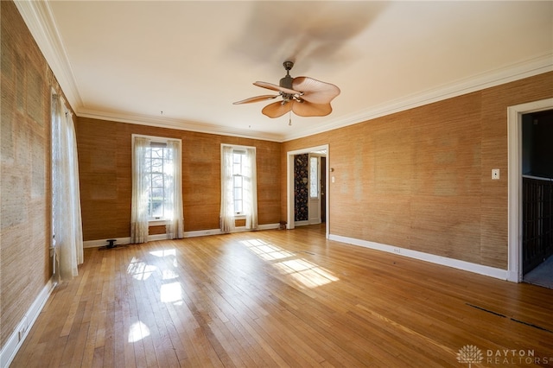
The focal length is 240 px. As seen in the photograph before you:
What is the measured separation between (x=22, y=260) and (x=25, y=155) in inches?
36.0

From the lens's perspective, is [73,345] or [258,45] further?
[258,45]

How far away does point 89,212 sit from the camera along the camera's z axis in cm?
489

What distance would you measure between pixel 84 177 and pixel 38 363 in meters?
4.12

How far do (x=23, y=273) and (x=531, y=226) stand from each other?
6.21 meters

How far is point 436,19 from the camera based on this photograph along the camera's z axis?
7.18 feet

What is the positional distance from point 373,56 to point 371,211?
2.98 metres

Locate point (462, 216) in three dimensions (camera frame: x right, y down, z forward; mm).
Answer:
(2779, 484, 3521)

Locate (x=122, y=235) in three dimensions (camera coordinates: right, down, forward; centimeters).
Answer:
(-339, 113, 518)

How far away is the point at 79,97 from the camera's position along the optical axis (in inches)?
165

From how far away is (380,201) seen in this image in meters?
4.63

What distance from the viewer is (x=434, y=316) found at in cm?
226

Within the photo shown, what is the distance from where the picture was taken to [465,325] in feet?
6.95

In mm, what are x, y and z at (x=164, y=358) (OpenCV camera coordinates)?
(-813, 1272, 1715)

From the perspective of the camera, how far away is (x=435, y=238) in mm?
3822

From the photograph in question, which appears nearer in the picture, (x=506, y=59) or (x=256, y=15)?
(x=256, y=15)

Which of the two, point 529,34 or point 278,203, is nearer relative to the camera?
point 529,34

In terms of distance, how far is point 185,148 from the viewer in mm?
5879

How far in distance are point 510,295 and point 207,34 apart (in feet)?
14.3

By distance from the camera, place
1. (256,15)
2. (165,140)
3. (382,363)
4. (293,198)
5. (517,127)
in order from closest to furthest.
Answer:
1. (382,363)
2. (256,15)
3. (517,127)
4. (165,140)
5. (293,198)

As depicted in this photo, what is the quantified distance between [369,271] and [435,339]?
1.57 meters

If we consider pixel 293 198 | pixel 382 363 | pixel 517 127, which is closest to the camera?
pixel 382 363

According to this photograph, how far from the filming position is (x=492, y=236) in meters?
3.24
